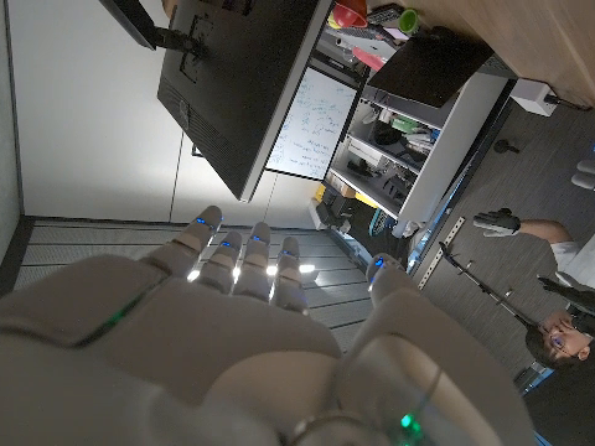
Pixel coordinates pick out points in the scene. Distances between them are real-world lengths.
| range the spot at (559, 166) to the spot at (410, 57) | 145.0 cm |
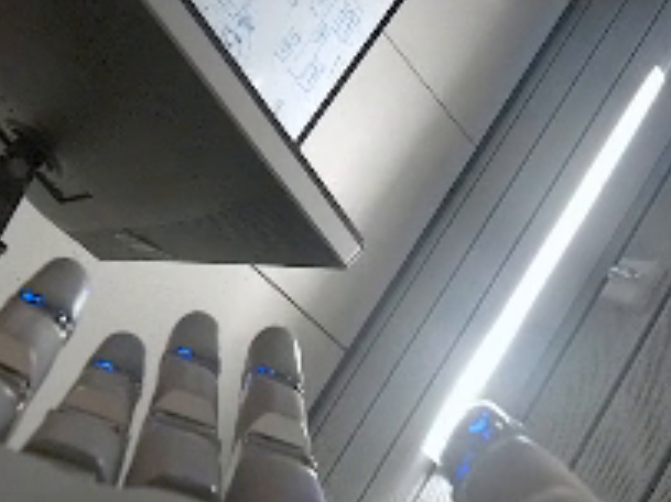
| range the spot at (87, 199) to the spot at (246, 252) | 19.0 cm |
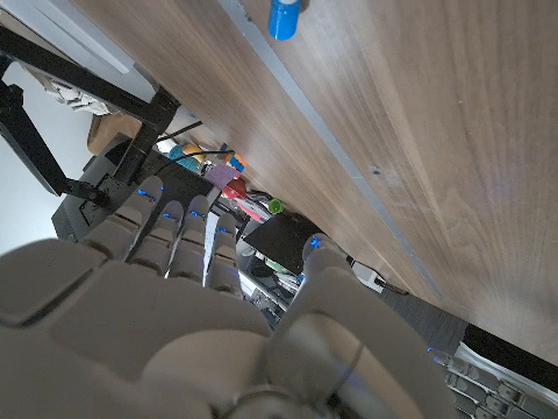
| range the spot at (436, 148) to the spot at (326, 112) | 8.9 cm |
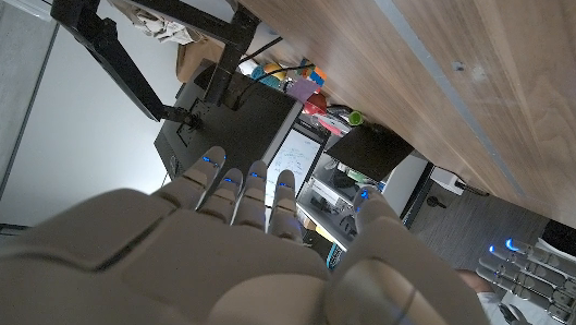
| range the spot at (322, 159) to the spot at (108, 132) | 192.1 cm |
